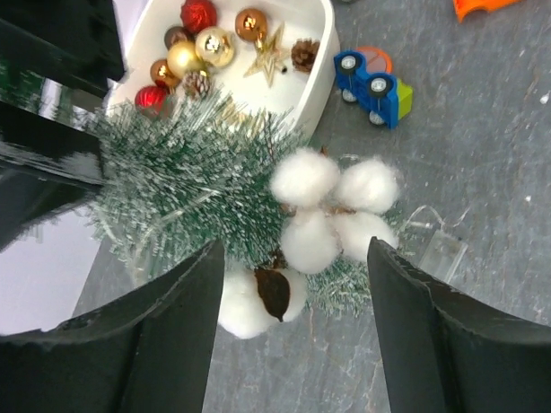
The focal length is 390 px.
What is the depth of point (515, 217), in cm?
36.9
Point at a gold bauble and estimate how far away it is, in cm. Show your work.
Location: (185, 62)
Edge pixels: (178, 41), (188, 71)
Size in the image = sqrt((188 - 178)^2 + (71 - 41)^2) = 32 px
True size ≈ 4.7 cm
Distance from the camera = focal length * true size / size in the image = 390 * 4.7 / 32 = 57.3 cm
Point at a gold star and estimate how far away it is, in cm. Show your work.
Location: (272, 54)
Edge pixels: (264, 73), (282, 24)
Size in the image = sqrt((282 - 264)^2 + (73 - 24)^2) = 52 px
True size ≈ 7.3 cm
Distance from the camera = focal length * true size / size in the image = 390 * 7.3 / 52 = 54.8 cm
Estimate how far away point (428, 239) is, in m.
0.396
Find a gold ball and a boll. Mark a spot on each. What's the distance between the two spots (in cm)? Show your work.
Gold ball: at (214, 48), depth ≈ 55.9 cm
Boll: at (367, 186), depth ≈ 20.6 cm
Gap in the image plane ≈ 26.4 cm
Depth gap = 55.9 - 20.6 = 35.3 cm
Distance = sqrt(gap in the image plane^2 + depth gap^2) = sqrt(26.4^2 + 35.3^2) = 44.1 cm
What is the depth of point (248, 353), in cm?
49.9
